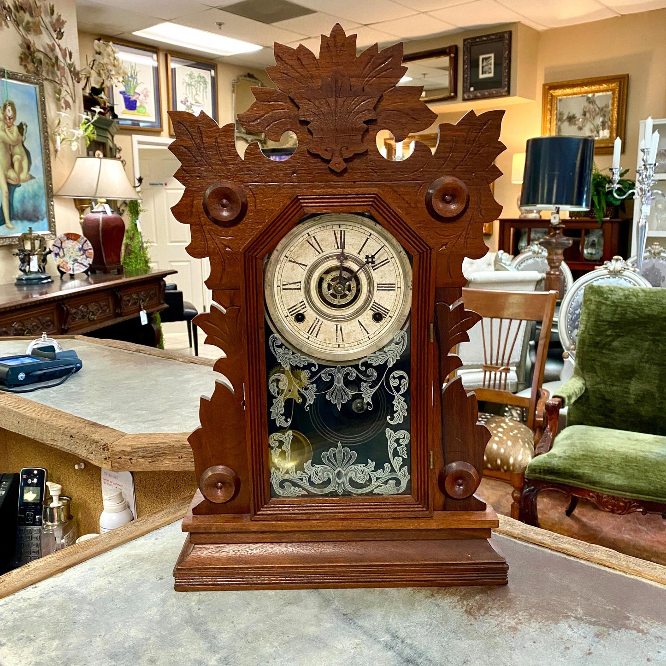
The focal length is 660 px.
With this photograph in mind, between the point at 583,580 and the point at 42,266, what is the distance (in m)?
3.91

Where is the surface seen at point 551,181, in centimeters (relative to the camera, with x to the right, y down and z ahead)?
(116, -81, 352)

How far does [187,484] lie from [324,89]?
2.56 feet

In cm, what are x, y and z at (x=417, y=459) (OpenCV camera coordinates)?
(11, 17, 87)

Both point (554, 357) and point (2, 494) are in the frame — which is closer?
point (2, 494)

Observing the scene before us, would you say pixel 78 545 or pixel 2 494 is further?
pixel 2 494

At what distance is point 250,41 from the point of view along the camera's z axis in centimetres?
632

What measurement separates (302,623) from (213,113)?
693 cm

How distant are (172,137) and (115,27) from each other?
1.13 meters

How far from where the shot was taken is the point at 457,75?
6.56m

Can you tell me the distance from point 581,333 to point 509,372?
57 centimetres

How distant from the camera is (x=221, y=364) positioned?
2.76 ft

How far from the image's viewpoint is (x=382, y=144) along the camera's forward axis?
7746mm

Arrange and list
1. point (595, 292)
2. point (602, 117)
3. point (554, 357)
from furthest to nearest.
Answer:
point (602, 117) → point (554, 357) → point (595, 292)

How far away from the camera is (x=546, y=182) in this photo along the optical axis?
11.6 feet

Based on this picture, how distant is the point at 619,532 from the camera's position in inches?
101

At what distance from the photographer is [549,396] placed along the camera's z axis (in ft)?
8.51

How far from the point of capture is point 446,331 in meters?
0.85

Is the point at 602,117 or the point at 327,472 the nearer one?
the point at 327,472

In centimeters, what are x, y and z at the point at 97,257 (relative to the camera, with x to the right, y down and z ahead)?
(-154, -49, 434)

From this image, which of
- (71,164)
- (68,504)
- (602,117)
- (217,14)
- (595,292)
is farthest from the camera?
(602,117)

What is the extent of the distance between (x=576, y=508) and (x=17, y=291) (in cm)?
293

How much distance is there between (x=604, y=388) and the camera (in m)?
2.58
